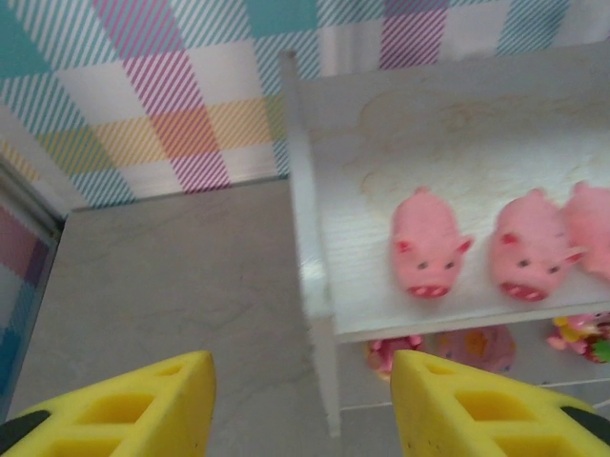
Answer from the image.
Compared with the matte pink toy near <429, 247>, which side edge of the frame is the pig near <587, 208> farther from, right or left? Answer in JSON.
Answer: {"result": "left"}
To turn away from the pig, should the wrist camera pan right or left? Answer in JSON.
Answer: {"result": "left"}
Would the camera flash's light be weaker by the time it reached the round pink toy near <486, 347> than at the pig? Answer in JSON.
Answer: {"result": "yes"}
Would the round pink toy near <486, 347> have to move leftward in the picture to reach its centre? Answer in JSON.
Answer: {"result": "yes"}
